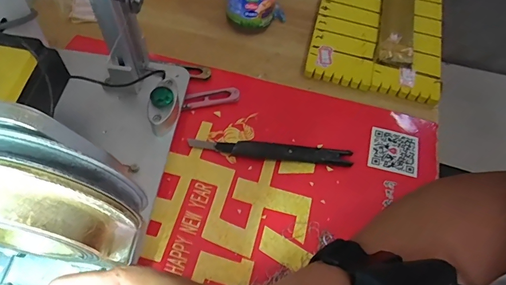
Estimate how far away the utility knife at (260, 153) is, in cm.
40.0
